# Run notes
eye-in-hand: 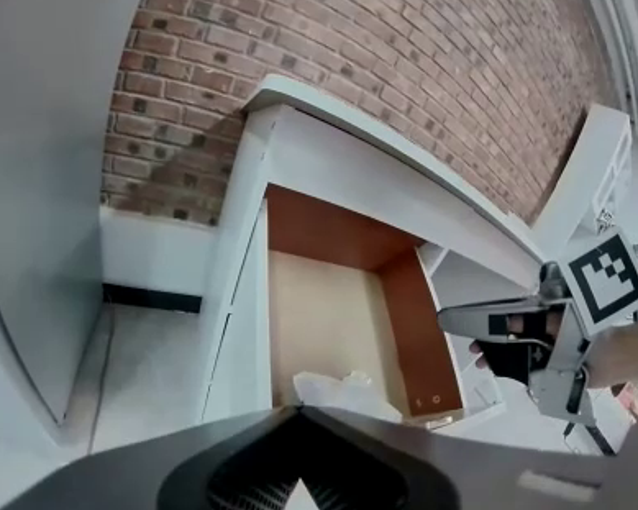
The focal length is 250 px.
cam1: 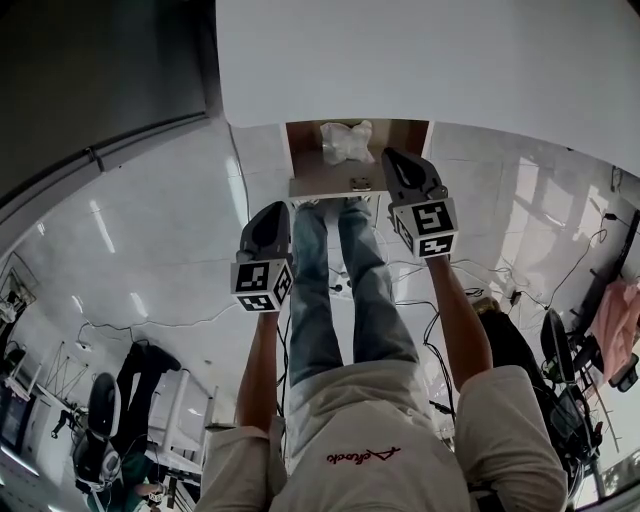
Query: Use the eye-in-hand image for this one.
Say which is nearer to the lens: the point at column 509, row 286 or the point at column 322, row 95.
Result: point at column 322, row 95
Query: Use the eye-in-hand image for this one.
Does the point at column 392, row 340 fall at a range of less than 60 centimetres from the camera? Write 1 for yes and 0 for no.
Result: 1
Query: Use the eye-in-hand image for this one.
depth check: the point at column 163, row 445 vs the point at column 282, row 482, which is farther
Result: point at column 282, row 482
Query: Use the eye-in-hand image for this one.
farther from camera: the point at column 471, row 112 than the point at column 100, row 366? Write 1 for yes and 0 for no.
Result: 1
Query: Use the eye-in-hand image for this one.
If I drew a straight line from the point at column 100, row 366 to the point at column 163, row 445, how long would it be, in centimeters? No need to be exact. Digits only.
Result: 79
